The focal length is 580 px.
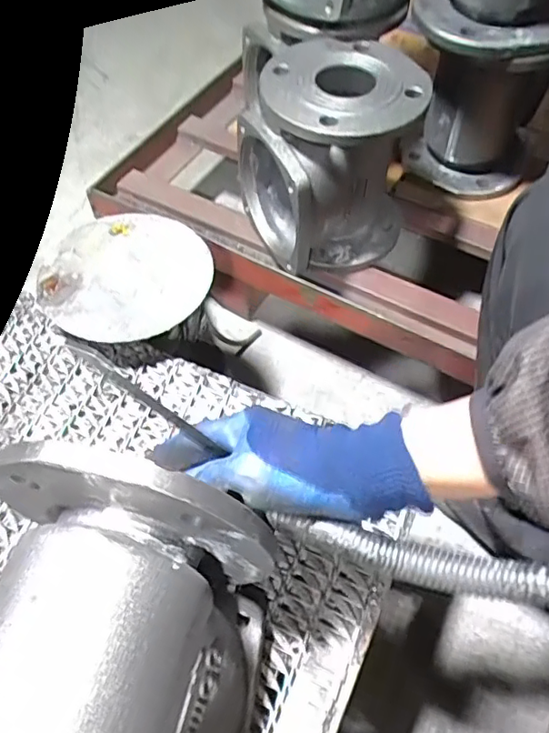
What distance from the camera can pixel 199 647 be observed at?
0.32 meters

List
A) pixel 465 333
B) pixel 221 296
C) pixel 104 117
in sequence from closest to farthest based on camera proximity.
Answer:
pixel 465 333
pixel 221 296
pixel 104 117

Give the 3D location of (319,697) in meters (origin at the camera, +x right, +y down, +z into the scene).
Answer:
(0.031, 0.228, 0.399)

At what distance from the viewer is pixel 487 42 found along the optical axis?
60.3cm

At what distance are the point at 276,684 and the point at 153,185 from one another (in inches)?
25.25

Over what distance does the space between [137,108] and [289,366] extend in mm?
686

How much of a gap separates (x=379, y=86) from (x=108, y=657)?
1.980 ft

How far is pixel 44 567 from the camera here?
29.4cm

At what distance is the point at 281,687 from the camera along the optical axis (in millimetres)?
407

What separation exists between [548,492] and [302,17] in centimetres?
56.3

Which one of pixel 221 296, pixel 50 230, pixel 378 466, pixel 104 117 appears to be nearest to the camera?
pixel 378 466

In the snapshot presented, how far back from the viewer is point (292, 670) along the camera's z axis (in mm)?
412

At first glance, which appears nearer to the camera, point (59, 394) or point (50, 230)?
point (59, 394)

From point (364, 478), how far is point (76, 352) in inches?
14.17

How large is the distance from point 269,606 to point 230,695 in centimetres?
9.0

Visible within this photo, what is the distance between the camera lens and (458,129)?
2.560 feet

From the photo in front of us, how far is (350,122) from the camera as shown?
1.890ft

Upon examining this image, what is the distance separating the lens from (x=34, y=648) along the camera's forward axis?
0.27 metres

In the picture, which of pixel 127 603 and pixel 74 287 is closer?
pixel 127 603

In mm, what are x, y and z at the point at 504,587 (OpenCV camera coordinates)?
(116, 111, 293)

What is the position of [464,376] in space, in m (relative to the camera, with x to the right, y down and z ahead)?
(0.215, 0.012, 0.660)

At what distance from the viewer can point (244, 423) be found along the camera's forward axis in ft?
1.14

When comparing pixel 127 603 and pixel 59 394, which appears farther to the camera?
pixel 59 394
